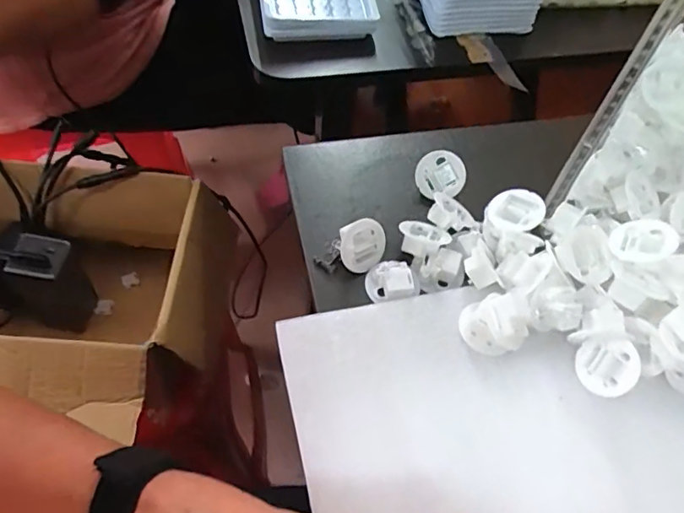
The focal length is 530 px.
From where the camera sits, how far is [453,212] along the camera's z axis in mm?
355

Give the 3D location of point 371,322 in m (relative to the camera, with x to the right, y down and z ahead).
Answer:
(0.017, 0.038, 0.306)

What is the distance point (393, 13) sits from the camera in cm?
49.1

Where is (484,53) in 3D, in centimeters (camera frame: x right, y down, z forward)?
(12.6, -18.0, 47.2)

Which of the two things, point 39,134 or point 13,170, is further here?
point 39,134

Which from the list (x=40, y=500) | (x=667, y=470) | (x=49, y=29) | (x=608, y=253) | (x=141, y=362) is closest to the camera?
(x=40, y=500)

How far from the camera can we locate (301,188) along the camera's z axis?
370 mm

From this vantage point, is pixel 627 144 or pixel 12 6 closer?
pixel 627 144

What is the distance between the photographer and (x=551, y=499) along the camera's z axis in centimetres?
25.7

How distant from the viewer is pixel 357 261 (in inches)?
13.04

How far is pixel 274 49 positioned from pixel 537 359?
0.334 metres

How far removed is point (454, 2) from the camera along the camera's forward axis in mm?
454

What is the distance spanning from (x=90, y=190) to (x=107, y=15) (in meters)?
0.185

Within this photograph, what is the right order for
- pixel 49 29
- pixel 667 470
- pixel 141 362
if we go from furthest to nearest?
pixel 49 29 → pixel 141 362 → pixel 667 470

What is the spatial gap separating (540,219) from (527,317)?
67mm

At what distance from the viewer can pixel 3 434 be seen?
0.246m

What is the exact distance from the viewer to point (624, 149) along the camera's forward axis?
0.316 meters

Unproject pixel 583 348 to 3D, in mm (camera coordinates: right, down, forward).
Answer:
(134, 51, 295)

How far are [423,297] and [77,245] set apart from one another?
0.516 meters

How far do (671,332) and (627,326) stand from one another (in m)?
0.020

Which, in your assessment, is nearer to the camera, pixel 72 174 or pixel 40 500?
pixel 40 500

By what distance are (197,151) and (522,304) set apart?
120.5 centimetres

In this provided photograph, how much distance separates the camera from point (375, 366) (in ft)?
0.952
